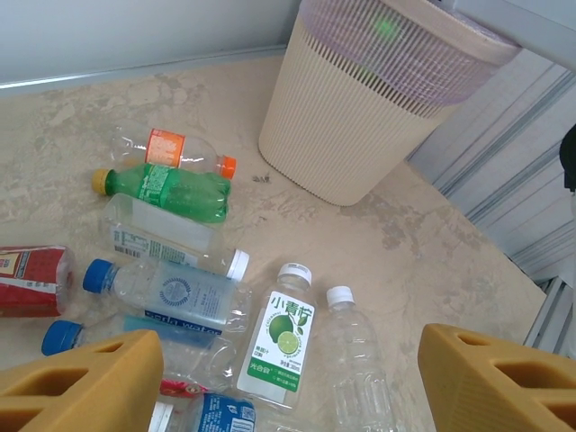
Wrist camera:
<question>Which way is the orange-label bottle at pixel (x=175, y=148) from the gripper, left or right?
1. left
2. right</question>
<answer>1</answer>
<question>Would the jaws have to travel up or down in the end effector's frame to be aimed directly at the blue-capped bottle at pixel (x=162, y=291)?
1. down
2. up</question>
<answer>1</answer>
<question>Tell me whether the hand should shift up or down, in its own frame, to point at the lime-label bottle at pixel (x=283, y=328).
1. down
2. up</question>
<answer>1</answer>
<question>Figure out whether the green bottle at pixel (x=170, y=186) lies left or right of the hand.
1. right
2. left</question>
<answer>2</answer>
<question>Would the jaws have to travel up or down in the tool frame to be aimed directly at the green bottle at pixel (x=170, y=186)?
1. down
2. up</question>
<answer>1</answer>
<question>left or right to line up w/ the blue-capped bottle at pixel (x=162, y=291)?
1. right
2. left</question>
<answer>2</answer>
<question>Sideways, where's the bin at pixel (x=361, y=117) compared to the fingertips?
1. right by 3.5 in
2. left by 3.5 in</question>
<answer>1</answer>
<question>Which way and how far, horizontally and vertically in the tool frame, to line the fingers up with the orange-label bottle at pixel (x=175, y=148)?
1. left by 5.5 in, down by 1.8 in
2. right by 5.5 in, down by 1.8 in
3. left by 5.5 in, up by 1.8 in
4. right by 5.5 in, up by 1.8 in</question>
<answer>1</answer>
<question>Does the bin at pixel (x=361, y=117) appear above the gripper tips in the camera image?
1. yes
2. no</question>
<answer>1</answer>
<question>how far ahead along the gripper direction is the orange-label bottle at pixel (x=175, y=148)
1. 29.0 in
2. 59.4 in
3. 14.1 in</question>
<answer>3</answer>
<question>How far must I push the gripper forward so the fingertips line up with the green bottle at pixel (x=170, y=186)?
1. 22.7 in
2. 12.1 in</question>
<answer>2</answer>
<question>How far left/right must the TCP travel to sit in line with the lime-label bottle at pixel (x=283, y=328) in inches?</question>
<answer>Left by 0.1 in</answer>
